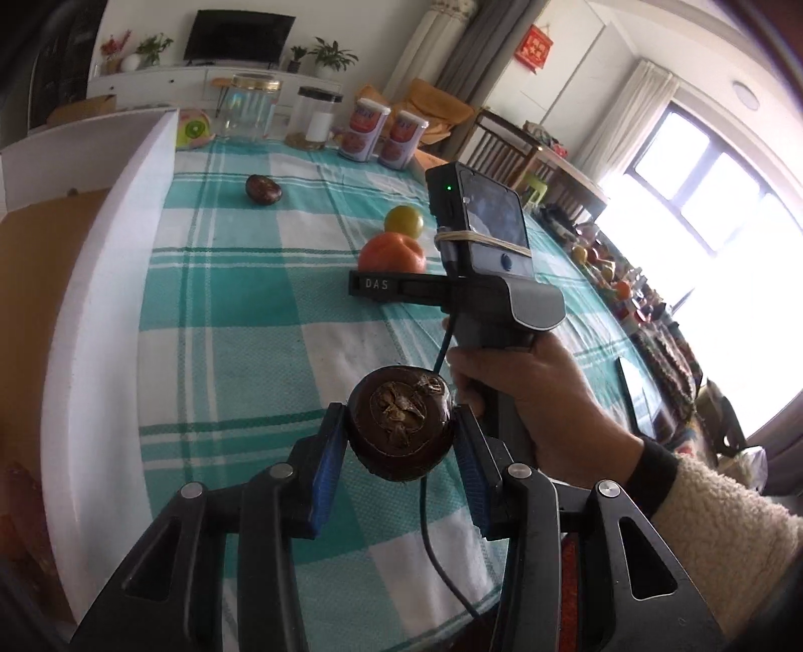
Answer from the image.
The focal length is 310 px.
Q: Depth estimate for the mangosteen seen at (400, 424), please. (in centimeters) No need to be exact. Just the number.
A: 11
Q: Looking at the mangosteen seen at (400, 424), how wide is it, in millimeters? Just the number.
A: 37
